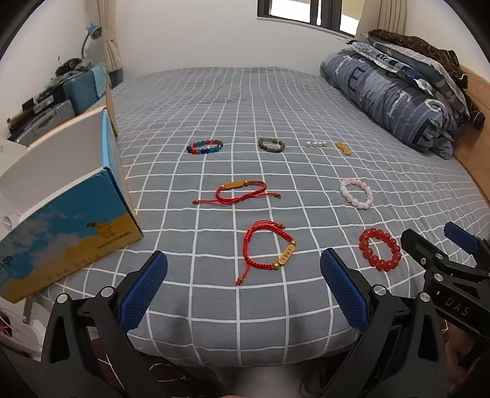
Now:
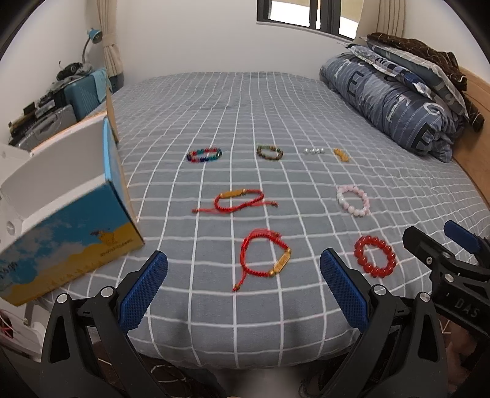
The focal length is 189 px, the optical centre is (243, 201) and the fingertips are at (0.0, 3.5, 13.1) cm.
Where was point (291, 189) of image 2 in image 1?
[294, 181]
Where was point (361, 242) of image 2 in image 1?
[365, 235]
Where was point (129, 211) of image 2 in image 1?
[127, 202]
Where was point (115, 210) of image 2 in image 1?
[113, 199]
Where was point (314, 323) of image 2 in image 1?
[320, 318]
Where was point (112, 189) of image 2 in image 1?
[110, 177]
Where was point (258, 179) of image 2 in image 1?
[260, 171]
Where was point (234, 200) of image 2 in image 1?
[235, 191]
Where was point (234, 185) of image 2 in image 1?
[236, 177]
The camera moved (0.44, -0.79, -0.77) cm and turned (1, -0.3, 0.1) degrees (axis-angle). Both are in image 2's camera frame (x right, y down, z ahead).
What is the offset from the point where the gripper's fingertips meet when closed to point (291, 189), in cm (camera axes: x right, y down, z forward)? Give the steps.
Same point in image 1: (294, 181)
Lens distortion: small
Without the rotation = (294, 181) rotated by (-1, 0.3, -0.1) degrees = (295, 184)
Parallax in y = 184 − 189 = -5 px, too small to triangulate
Estimated depth ≈ 30.7 cm
Right of the camera ≈ 8.0 cm
Down from the camera ≈ -1.9 cm
Offset = (right, down, depth) − fingertips = (8.0, -1.9, 30.7) − (0.0, 3.5, 13.1) = (8.0, -5.4, 17.6) cm
Between the fingers? no
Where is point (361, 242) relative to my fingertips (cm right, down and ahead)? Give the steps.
Same point in image 1: (365, 235)
Lens distortion: too large to triangulate
Estimated depth ≈ 23.0 cm
Right of the camera ≈ 17.0 cm
Down from the camera ≈ 6.0 cm
Offset = (right, down, depth) − fingertips = (17.0, 6.0, 23.0) − (0.0, 3.5, 13.1) = (17.0, 2.5, 9.9) cm
Between the fingers? no
